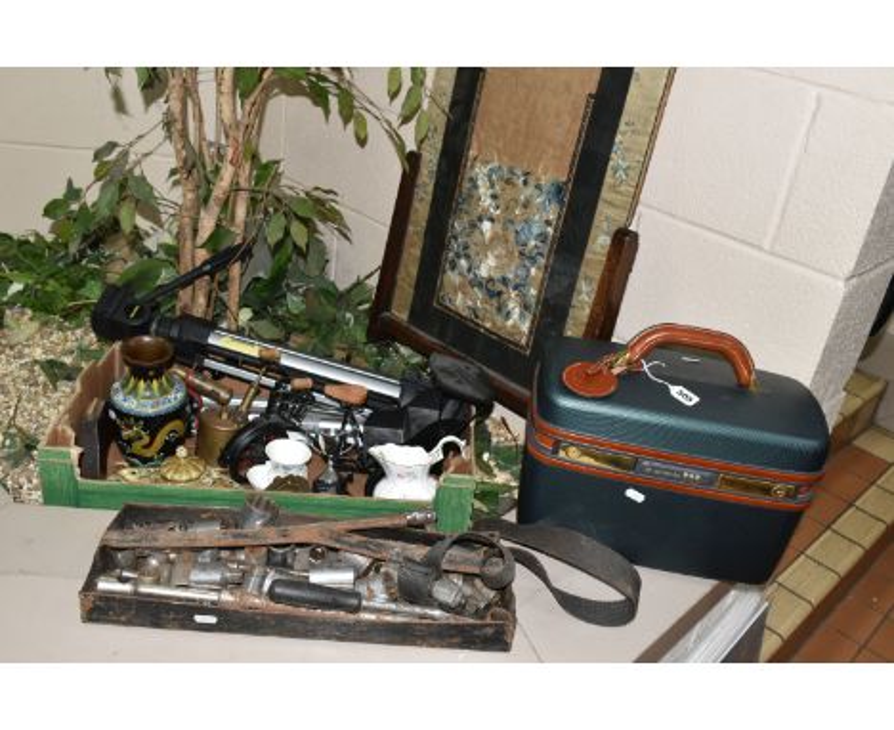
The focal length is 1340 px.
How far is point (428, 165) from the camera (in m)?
1.781
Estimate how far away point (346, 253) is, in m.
2.034
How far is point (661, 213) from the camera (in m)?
1.600
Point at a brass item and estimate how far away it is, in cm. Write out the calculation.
Pixel: (222, 425)
Edge pixels: (197, 455), (264, 369)
Apparent size = √((264 - 197)² + (455 - 369)²) = 109 px
True size ≈ 13.1 cm
Depth = focal length × true size / apparent size = 1340 × 13.1 / 109 = 161.0 cm
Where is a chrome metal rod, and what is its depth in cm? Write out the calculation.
Pixel: (306, 364)
Edge pixels: (209, 337), (400, 390)
Apparent size = √((400 - 209)² + (390 - 337)²) = 198 px
True size ≈ 24.5 cm
Depth = focal length × true size / apparent size = 1340 × 24.5 / 198 = 165.8 cm
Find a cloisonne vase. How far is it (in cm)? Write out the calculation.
Pixel: (148, 402)
Edge pixels: (148, 335), (149, 465)
Apparent size = √((149 - 148)² + (465 - 335)²) = 130 px
True size ≈ 15.2 cm
Depth = focal length × true size / apparent size = 1340 × 15.2 / 130 = 156.7 cm
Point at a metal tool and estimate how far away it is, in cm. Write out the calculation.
Pixel: (272, 530)
Edge pixels: (104, 537), (432, 522)
Apparent size = √((432 - 104)² + (537 - 522)²) = 328 px
True size ≈ 34.8 cm
Depth = focal length × true size / apparent size = 1340 × 34.8 / 328 = 142.2 cm
